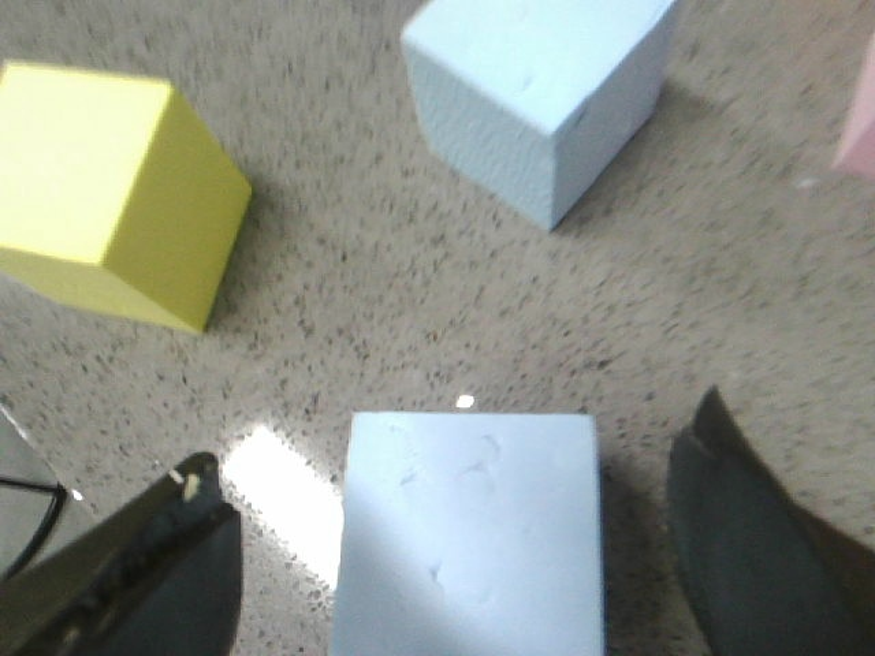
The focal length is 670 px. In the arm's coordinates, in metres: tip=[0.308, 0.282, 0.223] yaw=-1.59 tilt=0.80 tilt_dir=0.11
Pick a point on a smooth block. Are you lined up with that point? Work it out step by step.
Smooth block: at (472, 535)
Where the gripper would land, going straight down: (473, 525)
Gap right in the picture ≈ 0.000 m
Gap up in the picture ≈ -0.002 m
Picture right, in the arm's axes = (cos(yaw), sin(yaw)) = (cos(-1.59), sin(-1.59)) = (-0.019, -1.000)
Picture up, in the arm's axes = (-sin(yaw), cos(yaw)) = (1.000, -0.019)
Move = gap right · picture right + gap up · picture up = 0.000 · (-0.019, -1.000) + (-0.002) · (1.000, -0.019) = (-0.002, 0.000) m
Target = tip + move = (0.308, 0.282) + (-0.002, 0.000) = (0.306, 0.282) m
Length of the move = √((-0.002)² + 0.000²) = 0.002 m
Lined up (within 0.02 m)? 0.002 < 0.02, so yes
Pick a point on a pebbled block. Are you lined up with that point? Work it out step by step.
Pebbled block: at (540, 89)
Where the gripper would land, going straight down: (473, 525)
Gap right in the picture ≈ 0.025 m
Gap up in the picture ≈ 0.114 m
Picture right, in the arm's axes = (cos(yaw), sin(yaw)) = (cos(-1.59), sin(-1.59)) = (-0.019, -1.000)
Picture up, in the arm's axes = (-sin(yaw), cos(yaw)) = (1.000, -0.019)
Move = gap right · picture right + gap up · picture up = 0.025 · (-0.019, -1.000) + 0.114 · (1.000, -0.019) = (0.114, -0.027) m
Target = tip + move = (0.308, 0.282) + (0.114, -0.027) = (0.422, 0.255) m
Length of the move = √(0.114² + (-0.027)²) = 0.117 m
Lined up (within 0.02 m)? 0.117 ≥ 0.02, so no
